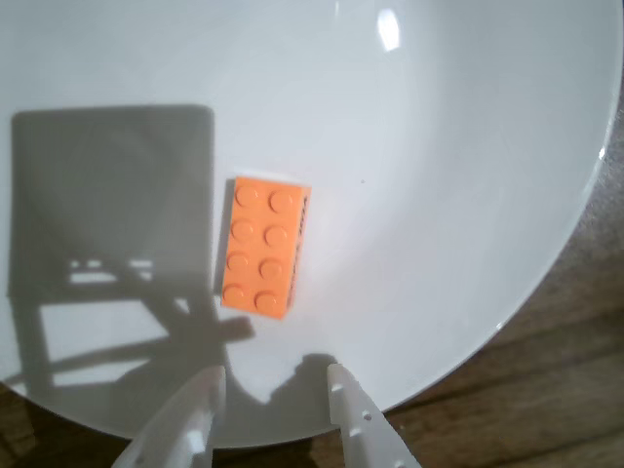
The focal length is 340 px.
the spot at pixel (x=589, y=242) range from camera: 4.0 inches
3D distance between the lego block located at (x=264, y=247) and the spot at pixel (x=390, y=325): 1.6 inches
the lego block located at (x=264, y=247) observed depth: 3.7 inches
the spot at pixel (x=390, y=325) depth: 3.6 inches
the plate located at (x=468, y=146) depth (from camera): 3.6 inches
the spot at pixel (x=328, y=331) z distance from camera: 3.7 inches
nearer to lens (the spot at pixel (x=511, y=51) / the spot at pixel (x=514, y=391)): the spot at pixel (x=511, y=51)
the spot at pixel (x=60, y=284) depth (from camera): 4.1 inches
